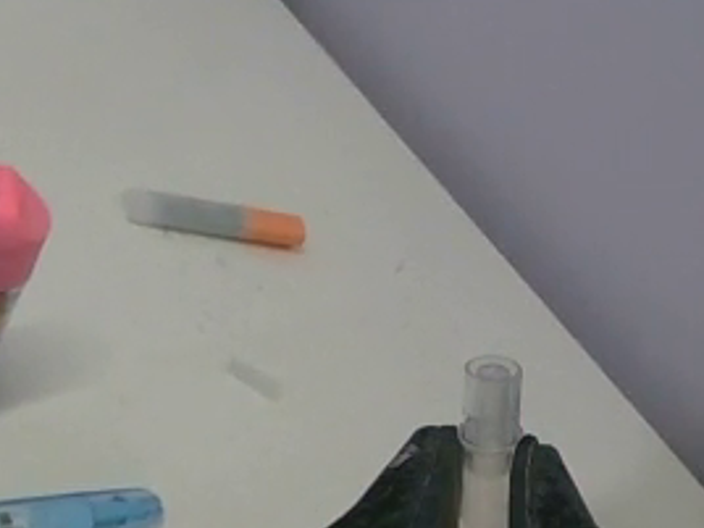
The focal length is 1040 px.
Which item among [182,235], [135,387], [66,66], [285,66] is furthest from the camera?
[285,66]

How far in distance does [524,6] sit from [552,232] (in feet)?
0.61

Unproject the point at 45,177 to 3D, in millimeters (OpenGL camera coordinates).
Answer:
(-176, 49, -647)

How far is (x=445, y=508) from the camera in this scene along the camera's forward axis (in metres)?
0.11

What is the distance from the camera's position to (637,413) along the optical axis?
2.562 ft

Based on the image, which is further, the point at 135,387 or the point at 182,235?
the point at 182,235

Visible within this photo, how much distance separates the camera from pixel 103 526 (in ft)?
1.59

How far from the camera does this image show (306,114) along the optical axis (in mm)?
845

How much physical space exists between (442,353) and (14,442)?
302 millimetres

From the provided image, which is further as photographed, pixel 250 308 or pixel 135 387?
pixel 250 308

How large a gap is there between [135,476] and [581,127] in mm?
472

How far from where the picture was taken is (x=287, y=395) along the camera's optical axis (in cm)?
61.3

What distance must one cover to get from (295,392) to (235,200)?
16.2cm

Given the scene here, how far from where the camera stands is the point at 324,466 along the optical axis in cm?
58.7

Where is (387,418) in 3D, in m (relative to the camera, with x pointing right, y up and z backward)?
(0.023, -0.096, -0.639)

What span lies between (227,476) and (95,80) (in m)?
0.32

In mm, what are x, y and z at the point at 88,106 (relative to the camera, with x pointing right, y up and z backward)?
(-167, 100, -714)

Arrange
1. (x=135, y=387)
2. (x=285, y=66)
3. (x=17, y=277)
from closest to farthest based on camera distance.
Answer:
(x=17, y=277), (x=135, y=387), (x=285, y=66)

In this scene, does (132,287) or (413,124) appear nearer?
(132,287)

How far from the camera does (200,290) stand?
64.2 cm

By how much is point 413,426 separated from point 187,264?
0.556ft

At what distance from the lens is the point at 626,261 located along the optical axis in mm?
817

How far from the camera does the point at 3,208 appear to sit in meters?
0.42
